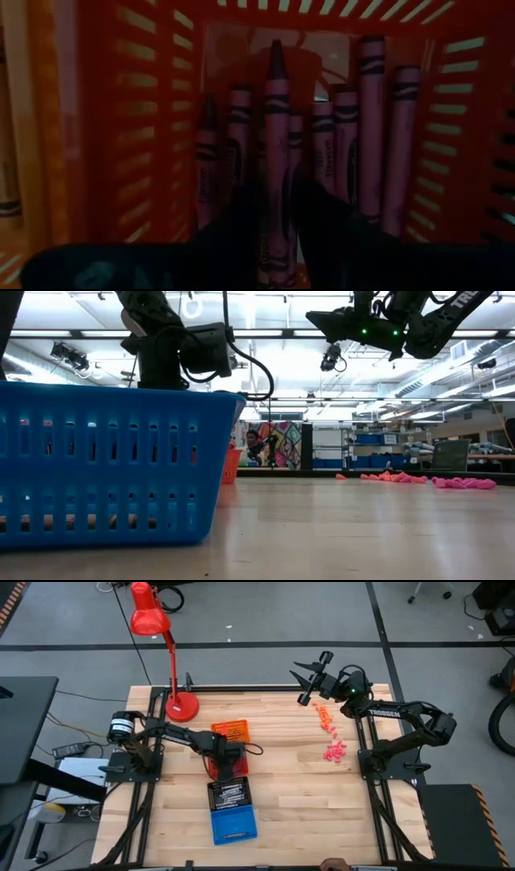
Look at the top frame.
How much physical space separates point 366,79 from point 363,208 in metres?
0.06

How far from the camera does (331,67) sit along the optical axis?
11.9 centimetres

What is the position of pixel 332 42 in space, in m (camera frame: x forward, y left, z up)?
(0.117, -0.033, 0.047)

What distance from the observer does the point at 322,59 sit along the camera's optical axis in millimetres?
118

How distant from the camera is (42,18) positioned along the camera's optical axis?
0.09 metres

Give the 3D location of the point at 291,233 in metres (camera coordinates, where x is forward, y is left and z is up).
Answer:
(0.101, -0.013, -0.033)

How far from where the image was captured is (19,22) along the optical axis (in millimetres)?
83

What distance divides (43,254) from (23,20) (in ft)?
0.29

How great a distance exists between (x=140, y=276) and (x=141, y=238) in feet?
0.21

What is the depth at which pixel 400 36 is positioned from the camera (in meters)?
0.11

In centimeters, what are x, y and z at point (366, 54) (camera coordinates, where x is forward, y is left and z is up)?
(11.0, -4.6, 4.0)

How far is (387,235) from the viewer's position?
0.203 feet

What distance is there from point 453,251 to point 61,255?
0.05 m

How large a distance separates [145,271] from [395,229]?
119 mm

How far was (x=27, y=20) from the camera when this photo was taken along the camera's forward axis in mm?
83

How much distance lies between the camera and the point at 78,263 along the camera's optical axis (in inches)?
1.36

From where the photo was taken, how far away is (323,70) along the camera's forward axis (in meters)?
0.12
